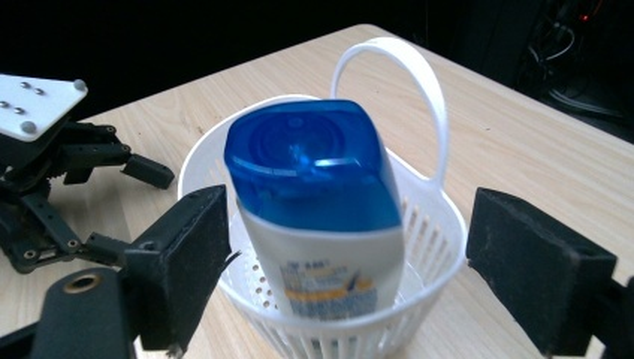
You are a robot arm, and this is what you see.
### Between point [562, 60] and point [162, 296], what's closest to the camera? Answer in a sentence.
Point [162, 296] is nearer the lens.

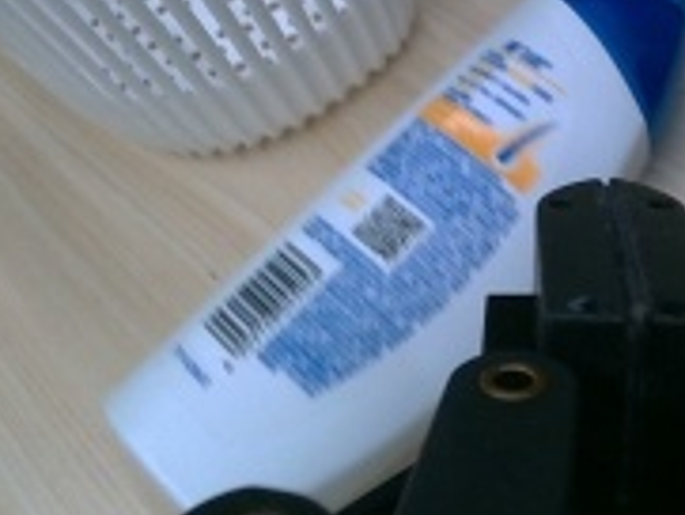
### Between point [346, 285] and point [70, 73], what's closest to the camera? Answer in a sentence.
Point [346, 285] is nearer the lens.

